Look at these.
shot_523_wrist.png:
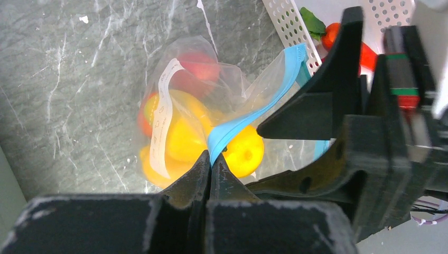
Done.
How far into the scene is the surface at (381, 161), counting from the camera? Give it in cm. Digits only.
7.3

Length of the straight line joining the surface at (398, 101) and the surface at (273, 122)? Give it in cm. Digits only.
11.2

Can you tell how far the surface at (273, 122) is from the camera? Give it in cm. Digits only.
19.4

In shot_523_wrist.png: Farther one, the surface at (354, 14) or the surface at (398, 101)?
surface at (354, 14)

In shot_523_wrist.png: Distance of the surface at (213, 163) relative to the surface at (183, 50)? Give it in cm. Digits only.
29.8

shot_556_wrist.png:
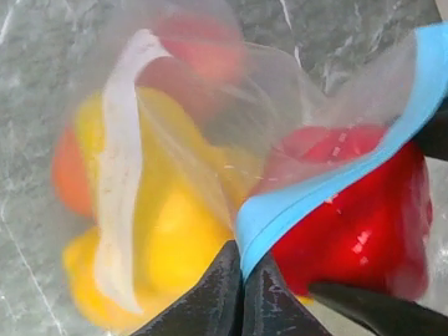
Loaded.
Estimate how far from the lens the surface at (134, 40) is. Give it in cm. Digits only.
37.6

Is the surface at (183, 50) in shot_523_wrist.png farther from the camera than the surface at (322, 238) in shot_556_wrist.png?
Yes.

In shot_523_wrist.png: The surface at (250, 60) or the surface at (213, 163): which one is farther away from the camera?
surface at (250, 60)

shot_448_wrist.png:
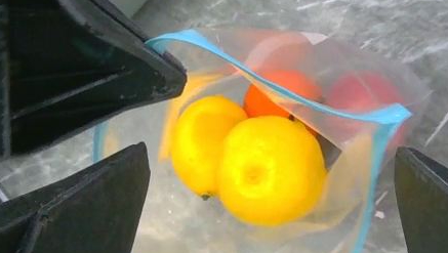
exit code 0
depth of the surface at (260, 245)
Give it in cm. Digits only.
42.9

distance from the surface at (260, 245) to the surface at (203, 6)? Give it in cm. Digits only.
26.9

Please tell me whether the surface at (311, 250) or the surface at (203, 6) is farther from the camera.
surface at (203, 6)

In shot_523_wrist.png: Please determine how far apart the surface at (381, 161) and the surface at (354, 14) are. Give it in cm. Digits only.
9.5

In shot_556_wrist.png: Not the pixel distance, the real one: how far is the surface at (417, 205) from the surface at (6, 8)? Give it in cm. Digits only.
29.6

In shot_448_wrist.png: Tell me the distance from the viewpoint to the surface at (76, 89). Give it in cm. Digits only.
17.7

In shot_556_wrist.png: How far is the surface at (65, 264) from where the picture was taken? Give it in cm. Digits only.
36.8

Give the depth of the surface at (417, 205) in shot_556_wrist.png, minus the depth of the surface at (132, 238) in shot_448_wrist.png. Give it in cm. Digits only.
5.8

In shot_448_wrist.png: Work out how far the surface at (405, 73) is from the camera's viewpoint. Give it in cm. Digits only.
41.6

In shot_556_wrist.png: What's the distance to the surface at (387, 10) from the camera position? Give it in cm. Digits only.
39.9

